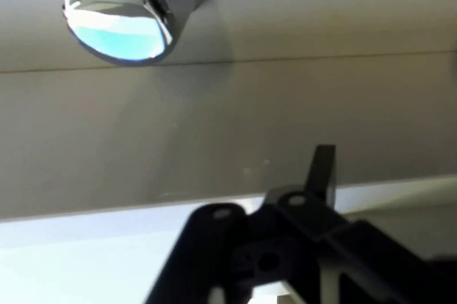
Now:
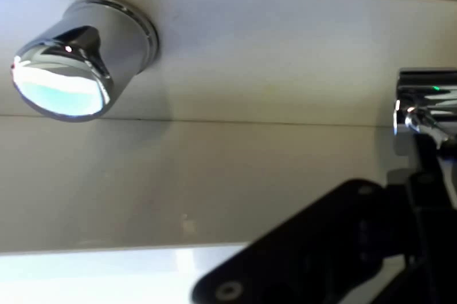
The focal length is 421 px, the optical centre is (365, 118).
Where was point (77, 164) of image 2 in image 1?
[145, 115]
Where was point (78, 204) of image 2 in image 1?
[154, 157]
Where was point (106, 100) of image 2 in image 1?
[168, 40]
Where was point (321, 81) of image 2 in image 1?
[393, 3]
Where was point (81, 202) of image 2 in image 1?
[157, 154]
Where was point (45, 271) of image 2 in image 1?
[134, 228]
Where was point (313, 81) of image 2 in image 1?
[384, 4]
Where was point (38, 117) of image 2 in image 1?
[97, 68]
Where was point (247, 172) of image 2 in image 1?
[323, 112]
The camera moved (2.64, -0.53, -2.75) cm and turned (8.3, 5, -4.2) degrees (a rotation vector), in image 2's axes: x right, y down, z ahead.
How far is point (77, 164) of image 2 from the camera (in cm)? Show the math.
In image 1: (145, 115)
Lens distortion: small
With the camera's turn undone = (145, 115) rotated by (-8.3, -5, 4.2) degrees = (93, 159)
Shift in x = 93 - 77 = 16 px
Pixels from centre = 93 - 365 = -272 px
Depth = (focal length * move right - pixels from centre * move ahead) / shift = (421 * 2.64 - (-272) * (-2.75)) / 16 = (1111.44 - 748) / 16 = 363.44 / 16 = 22.7 cm
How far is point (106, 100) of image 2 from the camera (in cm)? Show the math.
In image 1: (168, 40)
Lens distortion: small
With the camera's turn undone = (168, 40) rotated by (-8.3, -5, 4.2) degrees = (130, 84)
Shift in x = 130 - 106 = 24 px
Pixels from centre = 130 - 365 = -235 px
Depth = (focal length * move right - pixels from centre * move ahead) / shift = (421 * 2.64 - (-235) * (-2.75)) / 24 = (1111.44 - 646.25) / 24 = 465.19 / 24 = 19.4 cm
